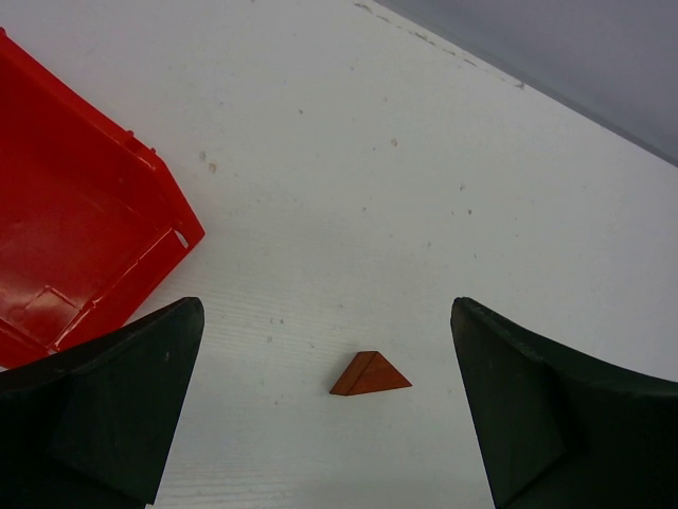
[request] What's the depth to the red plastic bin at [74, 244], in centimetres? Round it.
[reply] 26
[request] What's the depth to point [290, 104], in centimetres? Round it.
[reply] 37
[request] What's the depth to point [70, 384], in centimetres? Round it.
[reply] 8
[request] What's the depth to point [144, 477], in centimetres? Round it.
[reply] 11
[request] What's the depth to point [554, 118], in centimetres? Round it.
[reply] 56
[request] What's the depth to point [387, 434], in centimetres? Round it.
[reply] 34
